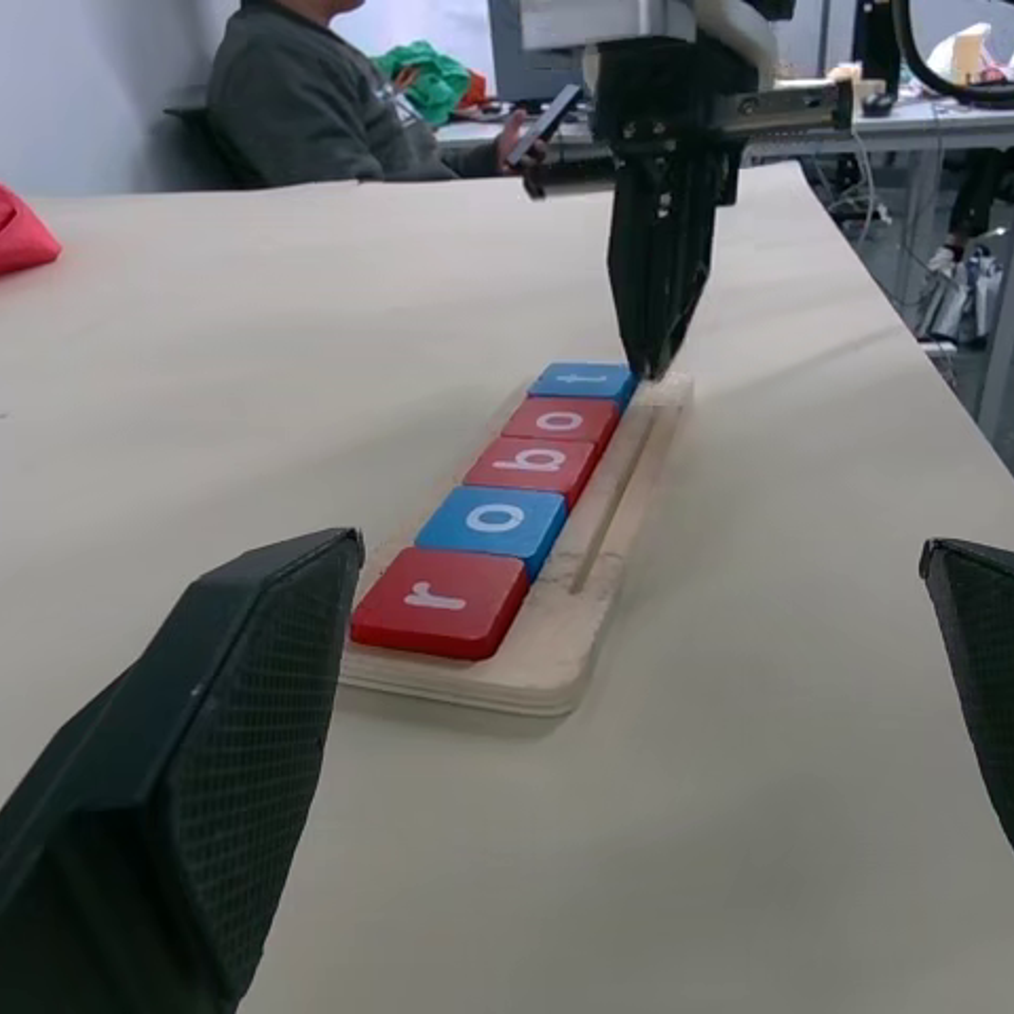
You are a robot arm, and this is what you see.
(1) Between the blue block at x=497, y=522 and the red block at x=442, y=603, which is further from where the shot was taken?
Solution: The farther one is the blue block.
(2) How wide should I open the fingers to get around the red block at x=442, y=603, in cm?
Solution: Somewhere near 3.5cm.
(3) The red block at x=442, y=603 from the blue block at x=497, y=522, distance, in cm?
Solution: I'd say 3.6cm.
